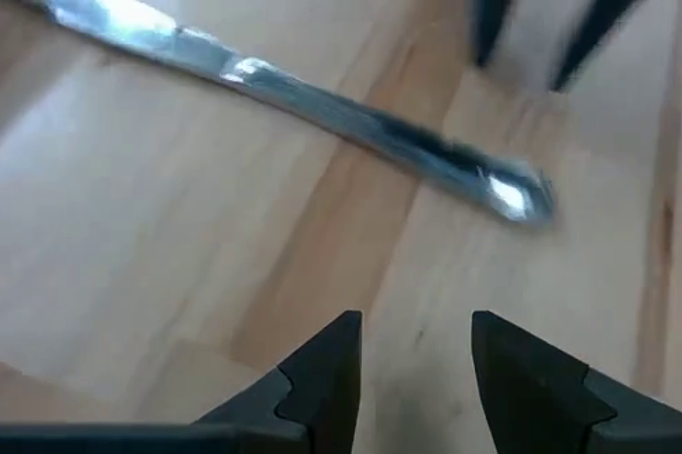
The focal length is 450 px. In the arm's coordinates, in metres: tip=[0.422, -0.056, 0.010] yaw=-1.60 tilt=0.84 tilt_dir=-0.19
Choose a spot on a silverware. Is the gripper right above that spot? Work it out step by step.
Silverware: pixel (500, 184)
Spot straight below the gripper: (407, 345)
Offset right in the picture ≈ 0.032 m
Offset up in the picture ≈ 0.054 m
Picture right, in the arm's axes = (cos(yaw), sin(yaw)) = (cos(-1.60), sin(-1.60)) = (-0.029, -1.000)
Picture up, in the arm's axes = (-sin(yaw), cos(yaw)) = (1.000, -0.029)
Move = offset right × picture right + offset up × picture up = 0.032 × (-0.029, -1.000) + 0.054 × (1.000, -0.029) = (0.053, -0.034) m
Goal = tip + move = (0.422, -0.056) + (0.053, -0.034) = (0.475, -0.090) m
Distance to move = √(0.053² + (-0.034)²) = 0.063 m
Lined up (within 0.02 m)? 0.063 ≥ 0.02, so no
